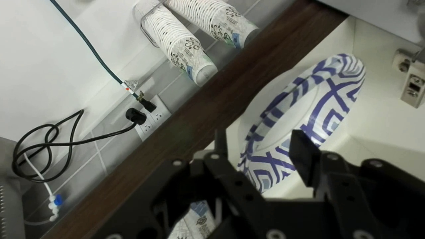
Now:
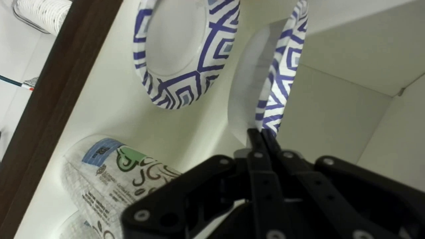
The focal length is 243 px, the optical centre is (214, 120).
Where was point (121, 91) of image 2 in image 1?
[234, 148]
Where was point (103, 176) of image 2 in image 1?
[202, 226]
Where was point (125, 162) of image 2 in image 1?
hidden
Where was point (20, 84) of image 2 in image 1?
[121, 82]
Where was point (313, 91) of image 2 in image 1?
hidden
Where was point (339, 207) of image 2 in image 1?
on the gripper
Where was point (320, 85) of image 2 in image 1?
hidden
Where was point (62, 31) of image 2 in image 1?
[209, 83]
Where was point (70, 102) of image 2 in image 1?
[196, 146]
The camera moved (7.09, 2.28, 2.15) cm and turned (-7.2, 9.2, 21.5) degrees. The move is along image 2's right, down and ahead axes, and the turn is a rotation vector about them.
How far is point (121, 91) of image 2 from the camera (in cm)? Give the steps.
Match in image 1: (234, 148)
Lens distortion: small
Without the rotation = (234, 148) rotated by (7.2, -9.2, -21.5) degrees = (199, 116)
Disparity in x = 199 - 121 = 78 px
Pixels from centre = 199 - 214 = -15 px
Depth = (focal length · move right - pixels from centre · move ahead) / disparity = (243 · 7.09 - (-15) · 2.15) / 78 = (1722.87 - (-32.25)) / 78 = 1755.12 / 78 = 22.5 cm
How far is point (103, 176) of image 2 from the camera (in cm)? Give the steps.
Match in image 1: (202, 226)
Lens distortion: small
Without the rotation = (202, 226) rotated by (7.2, -9.2, -21.5) degrees = (198, 197)
Disparity in x = 198 - 103 = 95 px
Pixels from centre = 198 - 214 = -16 px
Depth = (focal length · move right - pixels from centre · move ahead) / disparity = (243 · 7.09 - (-16) · 2.15) / 95 = (1722.87 - (-34.4)) / 95 = 1757.27 / 95 = 18.5 cm
